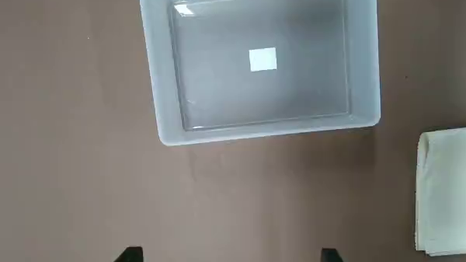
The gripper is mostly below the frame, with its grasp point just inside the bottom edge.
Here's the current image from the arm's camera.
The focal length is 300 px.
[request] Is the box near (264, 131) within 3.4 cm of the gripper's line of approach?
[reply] no
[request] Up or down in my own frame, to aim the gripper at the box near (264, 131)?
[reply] You'd move up.
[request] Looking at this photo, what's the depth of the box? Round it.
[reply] Looks like 45 cm.
